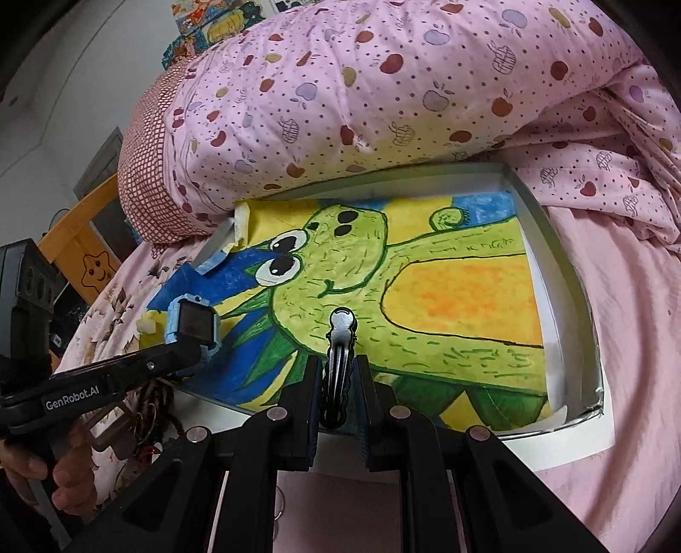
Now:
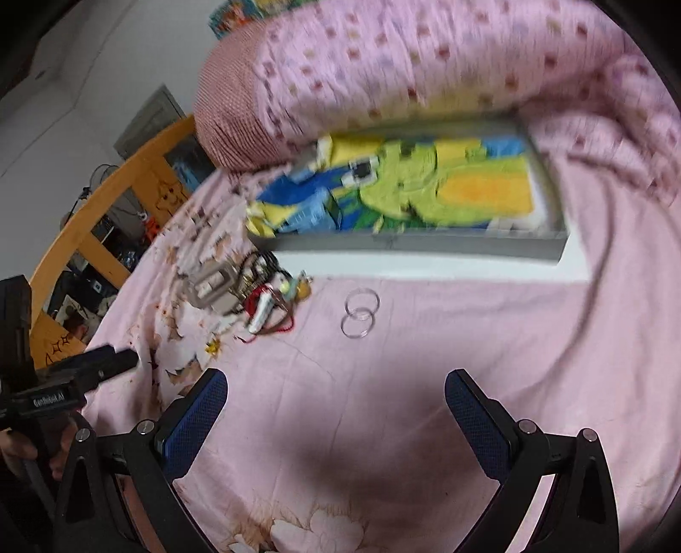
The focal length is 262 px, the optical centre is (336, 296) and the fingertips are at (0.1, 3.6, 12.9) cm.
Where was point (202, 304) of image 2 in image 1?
[99, 445]
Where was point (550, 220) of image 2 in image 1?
[571, 355]
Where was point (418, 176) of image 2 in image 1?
[358, 266]
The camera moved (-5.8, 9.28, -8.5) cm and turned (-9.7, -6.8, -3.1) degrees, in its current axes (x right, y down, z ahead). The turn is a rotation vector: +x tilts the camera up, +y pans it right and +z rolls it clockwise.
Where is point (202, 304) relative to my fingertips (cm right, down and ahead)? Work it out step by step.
Same point in image 1: (99, 445)
Lens distortion: too large to triangulate
Depth: about 29.5 cm
Right of the camera: about -16.5 cm
Down from the camera: about 0.9 cm
From the fingertips = (right, down, depth) - fingertips = (-16.5, 0.9, 29.5) - (0.1, 3.6, 12.9) = (-16.6, -2.7, 16.6) cm
Would the fingertips close on that exact spot? no
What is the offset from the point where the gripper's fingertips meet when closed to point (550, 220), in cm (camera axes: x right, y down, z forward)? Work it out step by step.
Same point in image 1: (571, 355)
Lens distortion: too large to triangulate
Depth: about 17.9 cm
Right of the camera: about 20.5 cm
Down from the camera: about -7.2 cm
From the fingertips = (right, down, depth) - fingertips = (20.5, -7.2, 17.9) - (0.1, 3.6, 12.9) = (20.4, -10.8, 5.0) cm
Would the fingertips close on that exact spot? no
